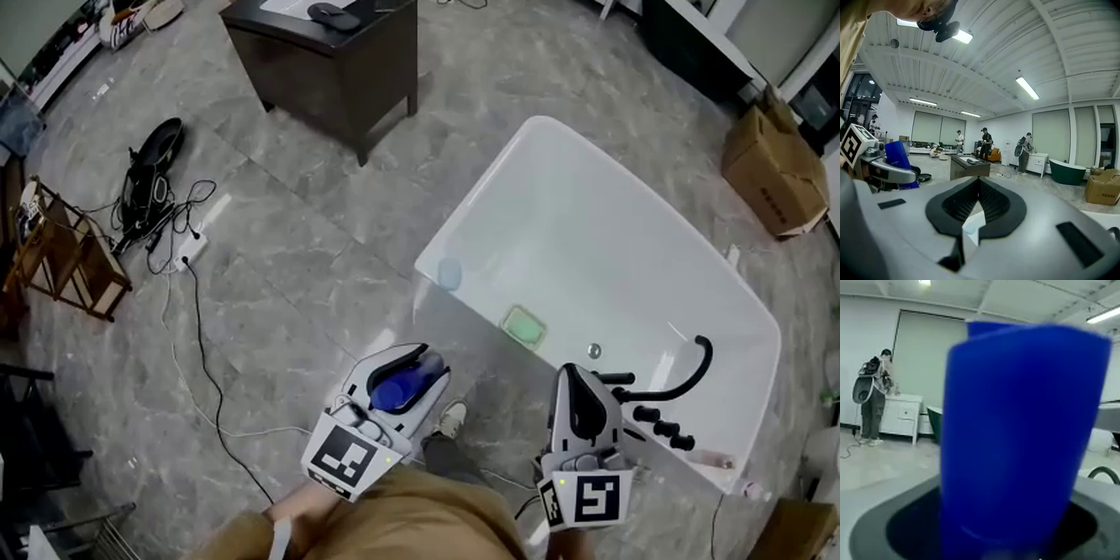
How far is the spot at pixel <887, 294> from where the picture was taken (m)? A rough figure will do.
2.8 meters.
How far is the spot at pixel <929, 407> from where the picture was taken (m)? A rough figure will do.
3.1 meters.
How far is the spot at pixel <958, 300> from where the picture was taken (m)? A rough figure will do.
3.1 meters.
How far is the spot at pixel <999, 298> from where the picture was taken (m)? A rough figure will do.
3.0 meters.
